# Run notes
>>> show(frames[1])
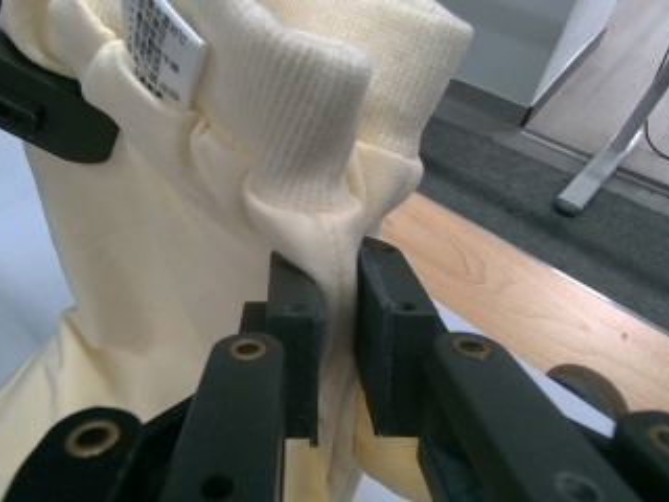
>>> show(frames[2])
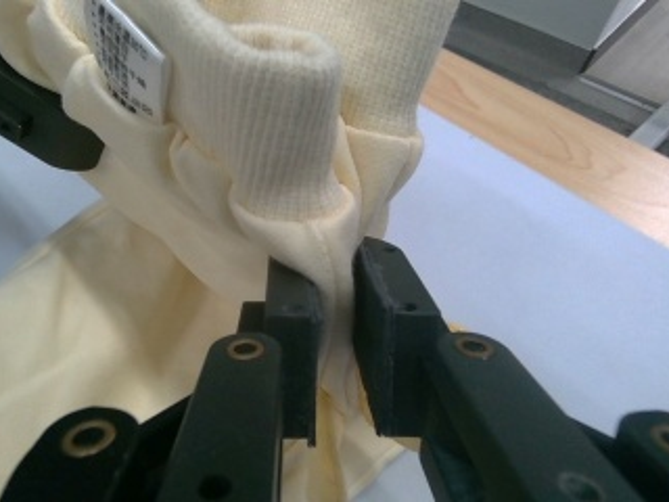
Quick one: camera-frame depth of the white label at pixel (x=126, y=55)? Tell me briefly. Around 8.1 cm.
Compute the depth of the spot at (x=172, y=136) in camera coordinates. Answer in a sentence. I'd say 9.3 cm.
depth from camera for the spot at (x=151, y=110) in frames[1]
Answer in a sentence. I'd say 9.0 cm.
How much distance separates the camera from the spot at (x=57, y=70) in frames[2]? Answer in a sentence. I'd estimate 9.0 cm.
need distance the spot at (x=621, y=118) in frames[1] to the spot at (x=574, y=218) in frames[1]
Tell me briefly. Straight line: 54.3 cm.
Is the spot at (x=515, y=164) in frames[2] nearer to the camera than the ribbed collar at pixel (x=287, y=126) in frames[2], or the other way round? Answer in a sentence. The ribbed collar at pixel (x=287, y=126) in frames[2] is in front.
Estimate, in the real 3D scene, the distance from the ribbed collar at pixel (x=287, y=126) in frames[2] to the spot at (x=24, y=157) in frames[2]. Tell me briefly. Straight line: 24.7 cm.
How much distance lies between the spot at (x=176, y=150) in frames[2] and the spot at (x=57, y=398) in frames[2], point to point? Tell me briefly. Roughly 12.9 cm in a straight line.
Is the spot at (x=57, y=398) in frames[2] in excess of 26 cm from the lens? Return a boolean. False
